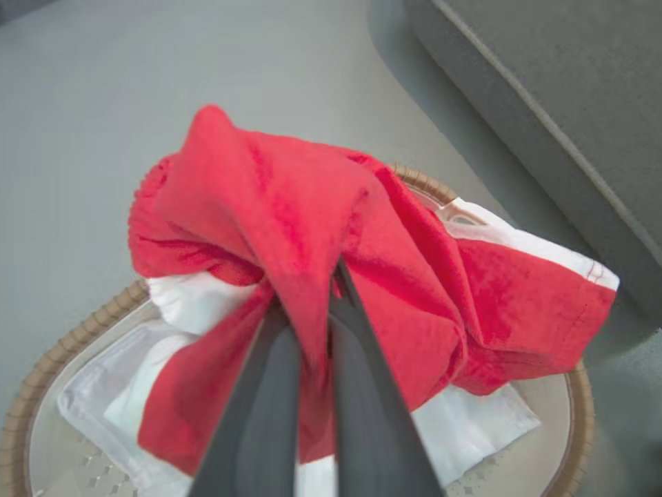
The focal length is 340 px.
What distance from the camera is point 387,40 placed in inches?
17.12

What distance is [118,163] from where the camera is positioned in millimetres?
337

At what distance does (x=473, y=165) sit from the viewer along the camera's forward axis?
1.353ft

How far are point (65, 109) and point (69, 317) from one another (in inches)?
9.00

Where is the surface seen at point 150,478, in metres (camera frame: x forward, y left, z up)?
(0.221, 0.122, -0.158)

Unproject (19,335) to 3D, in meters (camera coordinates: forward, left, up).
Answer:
(0.286, 0.288, -0.081)

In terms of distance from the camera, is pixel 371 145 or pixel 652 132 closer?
pixel 652 132

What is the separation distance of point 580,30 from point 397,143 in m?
0.20

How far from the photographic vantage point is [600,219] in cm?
31.7

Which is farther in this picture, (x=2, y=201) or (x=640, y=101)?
(x=2, y=201)

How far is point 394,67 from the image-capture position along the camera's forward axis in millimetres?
426

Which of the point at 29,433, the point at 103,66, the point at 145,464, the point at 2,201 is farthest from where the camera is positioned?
the point at 103,66

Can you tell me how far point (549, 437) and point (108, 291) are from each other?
37.1 cm

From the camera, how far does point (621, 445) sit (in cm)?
37.0

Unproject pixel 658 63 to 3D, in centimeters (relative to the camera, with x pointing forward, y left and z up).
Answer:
(21.2, -21.1, 11.9)

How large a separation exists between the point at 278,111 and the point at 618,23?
30.1cm

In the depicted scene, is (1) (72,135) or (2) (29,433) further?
(1) (72,135)

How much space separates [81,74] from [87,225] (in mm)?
185

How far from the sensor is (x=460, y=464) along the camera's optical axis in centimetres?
24.9

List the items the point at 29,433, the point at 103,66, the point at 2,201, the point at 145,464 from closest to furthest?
the point at 29,433 → the point at 145,464 → the point at 2,201 → the point at 103,66

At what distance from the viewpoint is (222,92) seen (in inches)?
14.82

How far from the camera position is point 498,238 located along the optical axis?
20.7 centimetres

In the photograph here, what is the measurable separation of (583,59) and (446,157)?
173 millimetres
